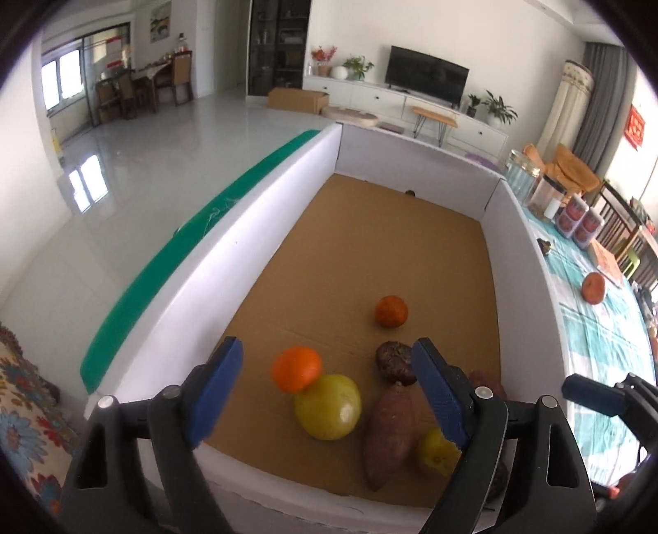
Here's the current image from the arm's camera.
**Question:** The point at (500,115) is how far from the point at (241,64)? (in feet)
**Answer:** My estimate is 12.9 ft.

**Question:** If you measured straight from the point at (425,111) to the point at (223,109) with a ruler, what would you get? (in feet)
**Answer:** 7.7 ft or so.

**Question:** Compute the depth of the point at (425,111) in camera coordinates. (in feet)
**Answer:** Approximately 6.9 ft.

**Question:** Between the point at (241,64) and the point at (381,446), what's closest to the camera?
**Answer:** Going with the point at (381,446).

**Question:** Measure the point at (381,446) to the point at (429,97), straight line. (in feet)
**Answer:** My estimate is 9.9 ft.

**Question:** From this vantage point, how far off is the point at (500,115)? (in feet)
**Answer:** Around 6.1 ft.

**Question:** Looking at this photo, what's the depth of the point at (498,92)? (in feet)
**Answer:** 5.7 ft, roughly.

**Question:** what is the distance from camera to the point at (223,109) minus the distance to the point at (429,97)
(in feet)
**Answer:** It's 1.2 ft farther away.

